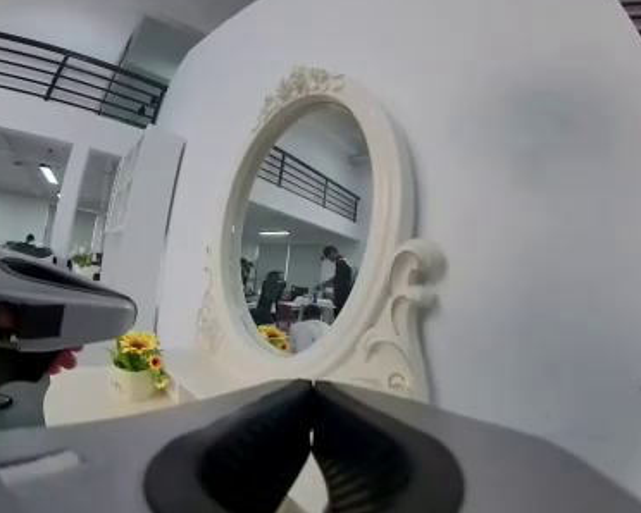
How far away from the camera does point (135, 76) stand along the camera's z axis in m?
2.752

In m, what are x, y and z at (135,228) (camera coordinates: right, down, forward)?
(-1.043, -0.160, 1.278)

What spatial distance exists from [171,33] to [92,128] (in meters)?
2.124

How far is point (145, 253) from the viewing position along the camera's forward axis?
133.0cm

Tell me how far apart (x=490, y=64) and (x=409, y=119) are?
0.165m

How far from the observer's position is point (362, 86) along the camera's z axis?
0.430 metres

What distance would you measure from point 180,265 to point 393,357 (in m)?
1.110

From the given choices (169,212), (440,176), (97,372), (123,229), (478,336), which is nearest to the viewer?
(478,336)

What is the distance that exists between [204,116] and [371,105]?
126.9cm

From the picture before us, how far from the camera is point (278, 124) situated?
24.61 inches

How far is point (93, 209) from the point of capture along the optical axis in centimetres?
300.9

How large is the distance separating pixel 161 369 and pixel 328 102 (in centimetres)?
74.1

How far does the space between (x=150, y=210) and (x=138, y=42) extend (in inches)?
158.72

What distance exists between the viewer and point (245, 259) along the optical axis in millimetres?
682

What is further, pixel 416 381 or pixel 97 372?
pixel 97 372

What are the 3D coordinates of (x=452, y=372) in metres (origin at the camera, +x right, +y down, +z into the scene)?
(0.181, 0.160, 0.320)

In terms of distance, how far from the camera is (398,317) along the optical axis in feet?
1.136

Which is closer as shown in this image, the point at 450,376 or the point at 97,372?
the point at 450,376

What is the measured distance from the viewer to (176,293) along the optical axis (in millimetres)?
1136

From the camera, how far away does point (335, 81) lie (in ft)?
1.543

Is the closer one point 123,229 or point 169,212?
point 123,229

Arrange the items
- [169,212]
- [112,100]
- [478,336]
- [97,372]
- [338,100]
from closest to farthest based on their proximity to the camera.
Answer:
[478,336]
[338,100]
[97,372]
[169,212]
[112,100]

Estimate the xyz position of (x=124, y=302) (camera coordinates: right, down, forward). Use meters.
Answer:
(-0.129, 0.030, 0.147)
